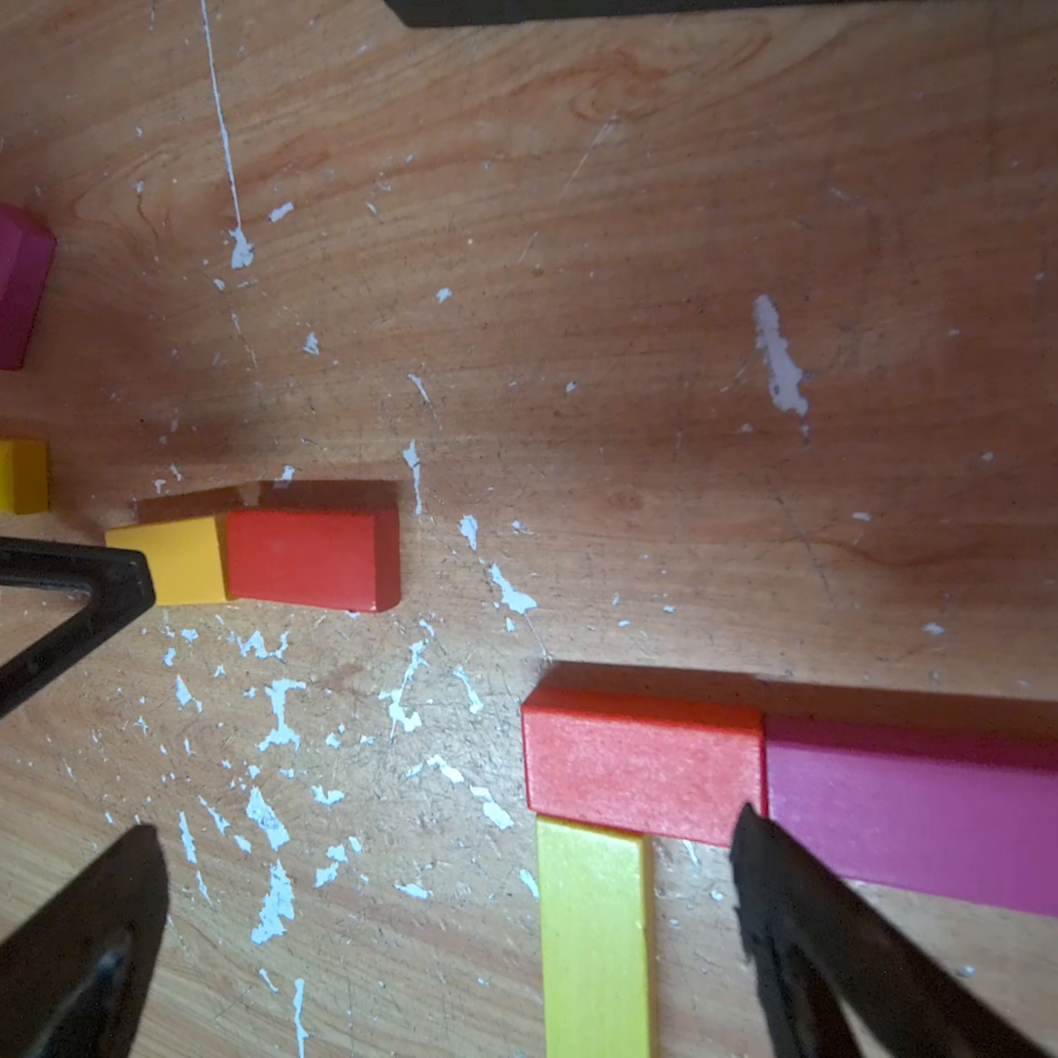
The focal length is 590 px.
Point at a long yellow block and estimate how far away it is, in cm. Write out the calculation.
Location: (594, 865)
Edges: (541, 939), (648, 934)
Apparent size = √((648 - 541)² + (939 - 934)²) = 107 px
Actual size ≈ 2.9 cm
Distance = focal length · actual size / apparent size = 590 · 2.9 / 107 = 16.0 cm
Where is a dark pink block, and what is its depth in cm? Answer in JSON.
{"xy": [988, 821], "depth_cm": 12.0}
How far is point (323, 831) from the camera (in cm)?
21.8
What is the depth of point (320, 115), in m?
0.193
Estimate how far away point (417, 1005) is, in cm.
20.6
